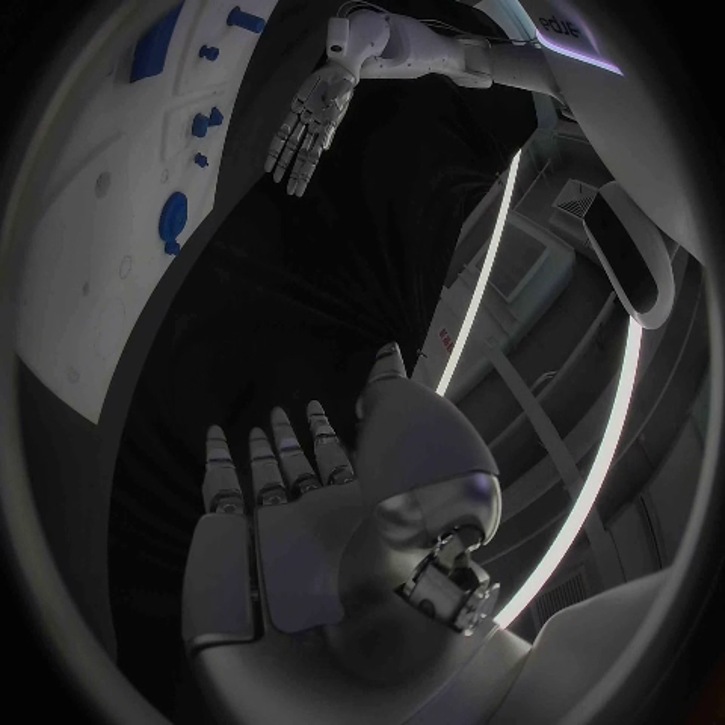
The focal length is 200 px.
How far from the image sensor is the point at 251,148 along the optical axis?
1.287 ft

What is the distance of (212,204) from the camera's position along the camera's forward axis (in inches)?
14.45

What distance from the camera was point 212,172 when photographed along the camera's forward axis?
27.5cm

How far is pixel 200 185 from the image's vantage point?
0.840ft

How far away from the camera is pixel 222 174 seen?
12.85 inches

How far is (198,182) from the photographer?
0.245m
